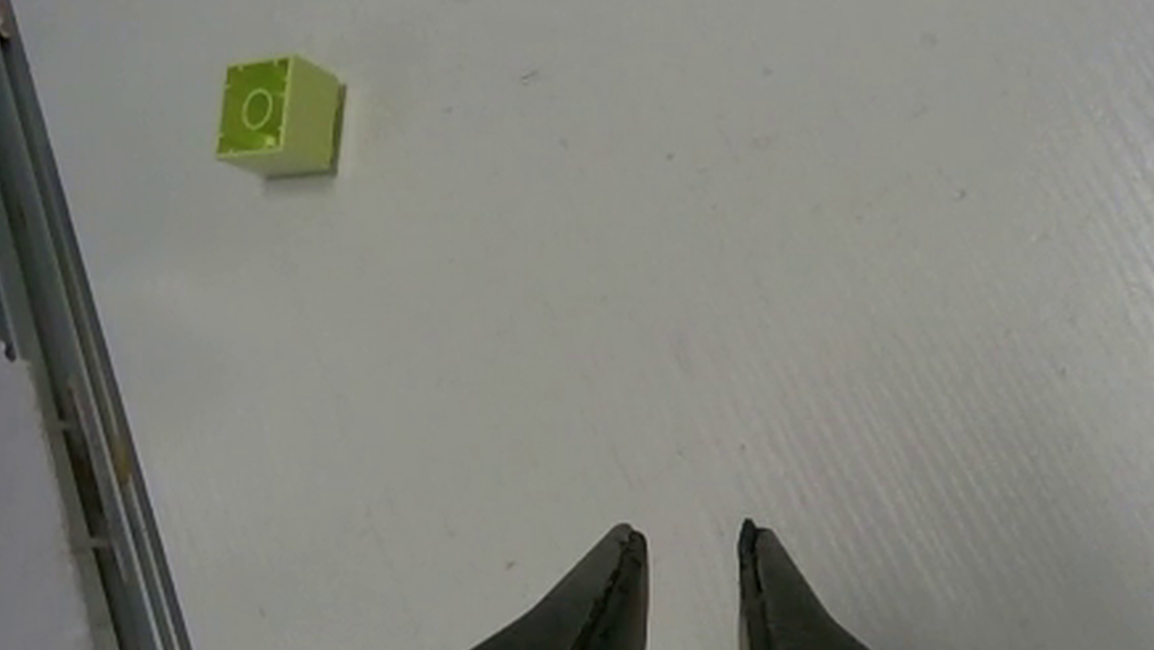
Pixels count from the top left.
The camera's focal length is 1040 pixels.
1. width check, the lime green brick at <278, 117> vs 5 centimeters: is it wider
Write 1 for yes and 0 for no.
0
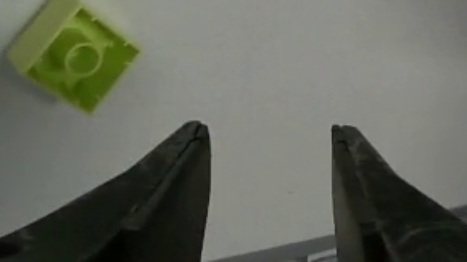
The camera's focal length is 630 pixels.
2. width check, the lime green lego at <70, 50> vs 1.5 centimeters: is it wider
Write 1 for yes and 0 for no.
1
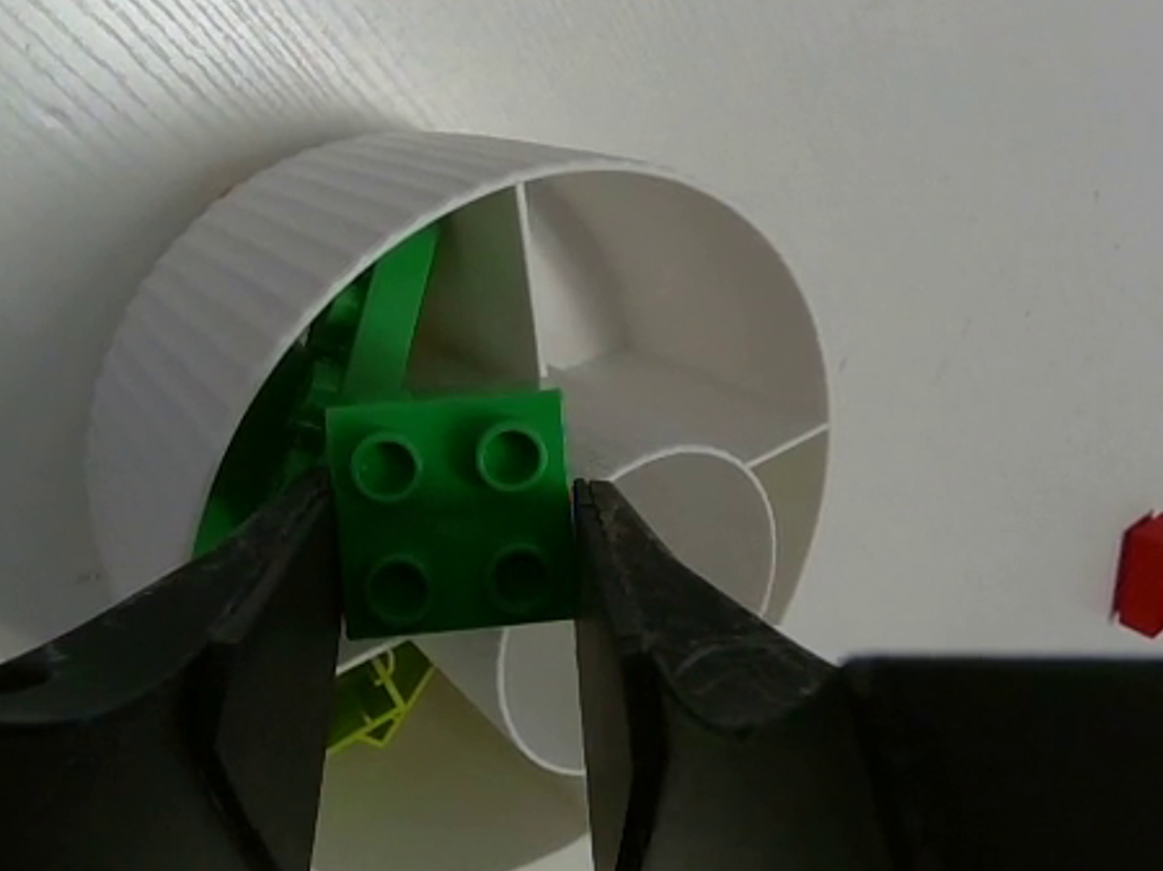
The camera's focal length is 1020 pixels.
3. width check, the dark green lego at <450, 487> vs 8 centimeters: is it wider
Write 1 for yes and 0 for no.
0
